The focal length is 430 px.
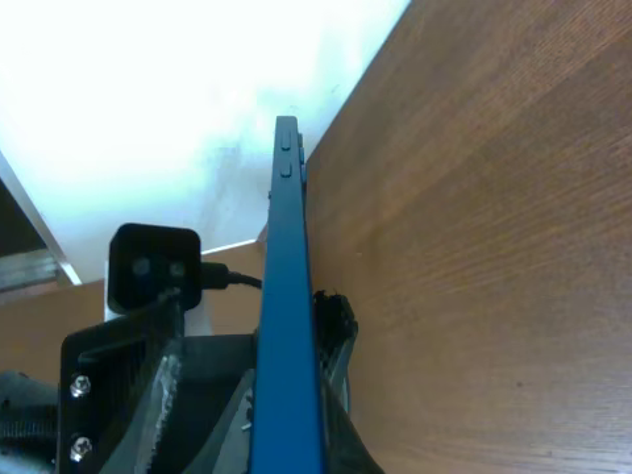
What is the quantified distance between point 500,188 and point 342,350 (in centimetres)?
25.0

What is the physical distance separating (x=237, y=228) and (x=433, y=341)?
1.555ft

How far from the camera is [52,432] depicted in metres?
0.20

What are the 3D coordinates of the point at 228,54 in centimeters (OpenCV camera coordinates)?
(-7.7, -16.0, 36.9)

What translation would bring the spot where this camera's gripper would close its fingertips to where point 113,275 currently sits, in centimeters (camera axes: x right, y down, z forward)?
(-9.3, -1.6, 10.6)

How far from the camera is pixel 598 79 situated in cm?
26.4

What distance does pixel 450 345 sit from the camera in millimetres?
435

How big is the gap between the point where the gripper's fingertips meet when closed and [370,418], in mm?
587

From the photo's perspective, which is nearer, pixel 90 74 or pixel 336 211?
pixel 90 74

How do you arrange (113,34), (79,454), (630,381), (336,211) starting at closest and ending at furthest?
(79,454) → (630,381) → (113,34) → (336,211)

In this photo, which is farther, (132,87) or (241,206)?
(241,206)

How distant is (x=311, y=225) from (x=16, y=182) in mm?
394

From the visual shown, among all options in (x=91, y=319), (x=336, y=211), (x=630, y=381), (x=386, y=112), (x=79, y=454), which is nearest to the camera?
(x=79, y=454)

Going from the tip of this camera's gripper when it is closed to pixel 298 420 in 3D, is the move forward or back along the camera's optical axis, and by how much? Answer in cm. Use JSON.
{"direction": "back", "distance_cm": 2.6}

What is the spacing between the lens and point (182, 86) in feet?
1.27

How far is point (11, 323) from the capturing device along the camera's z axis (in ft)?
2.20

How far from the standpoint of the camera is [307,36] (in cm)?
38.4

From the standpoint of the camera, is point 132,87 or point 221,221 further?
point 221,221

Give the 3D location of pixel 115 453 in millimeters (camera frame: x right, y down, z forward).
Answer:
(-57, 61, 117)

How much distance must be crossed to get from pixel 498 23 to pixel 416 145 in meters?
0.13

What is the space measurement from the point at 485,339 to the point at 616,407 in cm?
11.1

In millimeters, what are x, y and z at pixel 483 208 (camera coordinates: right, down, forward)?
(140, -24, 363)

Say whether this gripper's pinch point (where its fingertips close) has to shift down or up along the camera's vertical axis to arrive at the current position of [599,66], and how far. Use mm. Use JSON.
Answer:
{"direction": "up", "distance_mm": 137}

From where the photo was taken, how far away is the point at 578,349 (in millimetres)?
312

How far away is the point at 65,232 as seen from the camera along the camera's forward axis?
1.902 ft

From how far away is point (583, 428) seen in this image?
12.69 inches

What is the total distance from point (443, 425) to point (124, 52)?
18.88 inches
